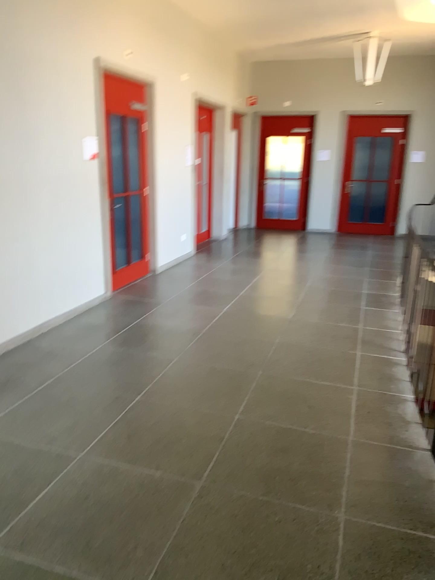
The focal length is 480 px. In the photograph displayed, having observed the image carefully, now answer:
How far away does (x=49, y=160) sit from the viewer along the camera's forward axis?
4168 millimetres

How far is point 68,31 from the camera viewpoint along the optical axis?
4.19 metres

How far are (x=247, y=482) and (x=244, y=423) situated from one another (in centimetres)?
54

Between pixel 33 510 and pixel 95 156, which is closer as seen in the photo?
pixel 33 510

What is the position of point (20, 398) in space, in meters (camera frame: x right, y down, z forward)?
(-1.28, 0.75, 3.15)

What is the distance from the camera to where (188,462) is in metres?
2.56

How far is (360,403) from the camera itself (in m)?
3.18

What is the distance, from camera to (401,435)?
111 inches

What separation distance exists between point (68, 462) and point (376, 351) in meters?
2.63

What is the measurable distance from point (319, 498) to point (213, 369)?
1508mm

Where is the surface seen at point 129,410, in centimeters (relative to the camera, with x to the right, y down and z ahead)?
(-55, 80, 305)

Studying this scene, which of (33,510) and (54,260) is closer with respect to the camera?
(33,510)

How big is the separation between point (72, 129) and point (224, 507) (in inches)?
138

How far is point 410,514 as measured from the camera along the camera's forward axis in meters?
2.22

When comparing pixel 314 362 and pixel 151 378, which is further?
pixel 314 362

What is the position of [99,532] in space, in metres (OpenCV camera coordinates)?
(-0.50, 1.06, 2.07)

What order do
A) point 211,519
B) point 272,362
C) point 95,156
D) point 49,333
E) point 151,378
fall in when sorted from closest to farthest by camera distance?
point 211,519, point 151,378, point 272,362, point 49,333, point 95,156

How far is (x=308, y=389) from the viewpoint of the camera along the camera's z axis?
11.0 feet

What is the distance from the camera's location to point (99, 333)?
14.3 feet

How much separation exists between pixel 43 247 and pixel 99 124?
1.41 meters

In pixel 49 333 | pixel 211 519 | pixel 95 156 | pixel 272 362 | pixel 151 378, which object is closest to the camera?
pixel 211 519

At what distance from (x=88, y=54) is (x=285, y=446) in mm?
3834

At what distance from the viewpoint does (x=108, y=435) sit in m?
2.77
